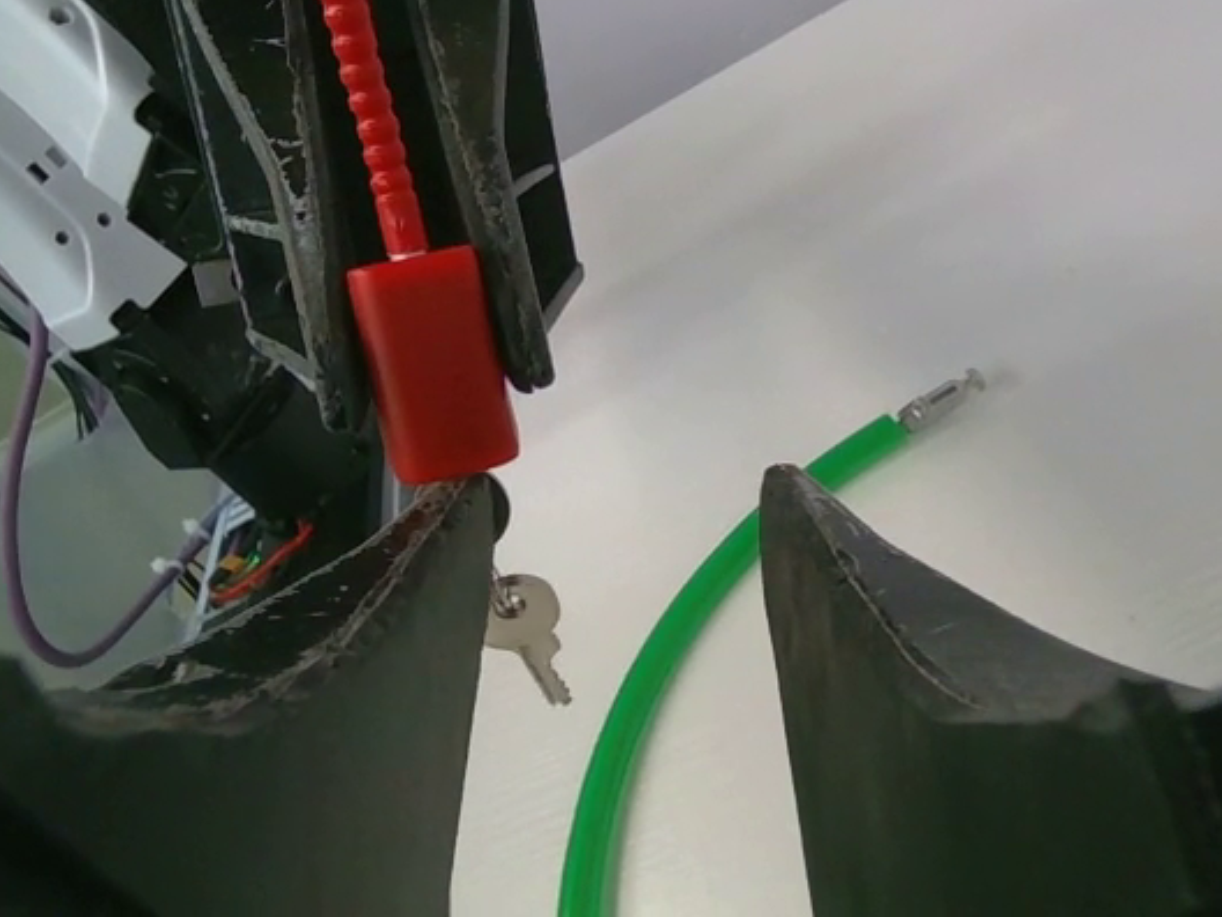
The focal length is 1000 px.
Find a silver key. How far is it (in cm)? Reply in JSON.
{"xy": [526, 610], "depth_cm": 16.0}
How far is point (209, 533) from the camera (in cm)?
57.0
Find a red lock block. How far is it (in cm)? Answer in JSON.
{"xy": [417, 292], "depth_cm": 13.1}
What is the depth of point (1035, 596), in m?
0.30
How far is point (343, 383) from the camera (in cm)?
13.3
